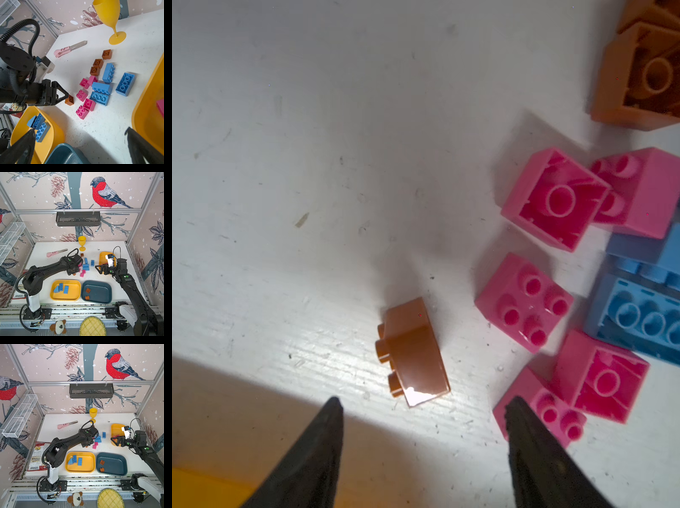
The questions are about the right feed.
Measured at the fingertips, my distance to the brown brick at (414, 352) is 2.5 cm.
